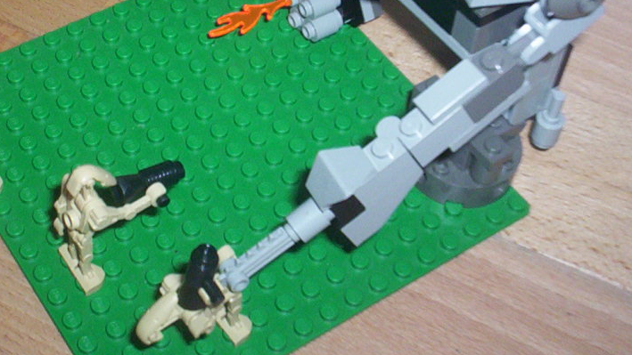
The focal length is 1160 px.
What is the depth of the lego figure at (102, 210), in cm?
28.9
